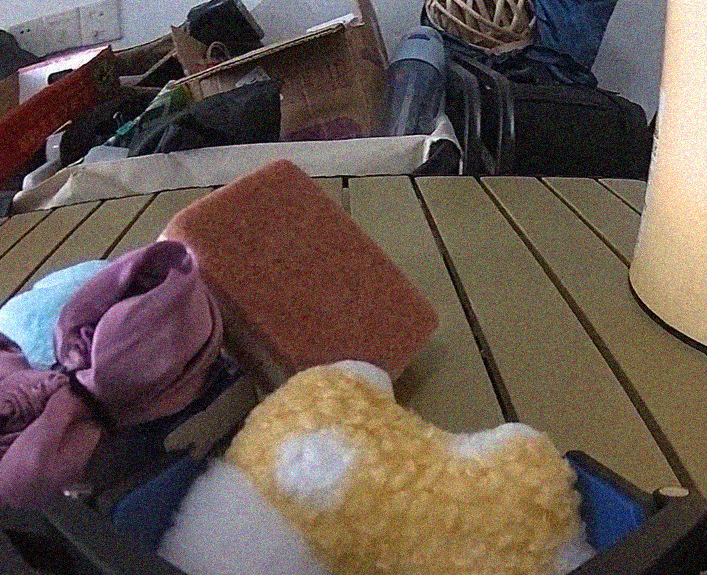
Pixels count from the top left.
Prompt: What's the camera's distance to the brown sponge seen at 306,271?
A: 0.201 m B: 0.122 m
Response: A: 0.201 m

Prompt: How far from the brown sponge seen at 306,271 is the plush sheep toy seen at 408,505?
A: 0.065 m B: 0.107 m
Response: B: 0.107 m

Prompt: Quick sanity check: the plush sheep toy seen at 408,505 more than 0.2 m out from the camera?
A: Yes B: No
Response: B: No

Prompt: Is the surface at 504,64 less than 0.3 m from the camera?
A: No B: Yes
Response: A: No

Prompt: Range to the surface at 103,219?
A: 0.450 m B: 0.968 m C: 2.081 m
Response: A: 0.450 m

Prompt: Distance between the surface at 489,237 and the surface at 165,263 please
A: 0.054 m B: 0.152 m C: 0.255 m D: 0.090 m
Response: C: 0.255 m

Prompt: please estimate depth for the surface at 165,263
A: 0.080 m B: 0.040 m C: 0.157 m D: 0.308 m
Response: C: 0.157 m

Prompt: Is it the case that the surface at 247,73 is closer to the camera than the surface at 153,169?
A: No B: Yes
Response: A: No

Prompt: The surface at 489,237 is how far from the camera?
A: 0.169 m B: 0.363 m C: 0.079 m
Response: B: 0.363 m

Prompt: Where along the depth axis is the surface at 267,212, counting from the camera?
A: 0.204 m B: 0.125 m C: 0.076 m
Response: A: 0.204 m

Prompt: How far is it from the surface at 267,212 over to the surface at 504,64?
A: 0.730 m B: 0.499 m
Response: A: 0.730 m

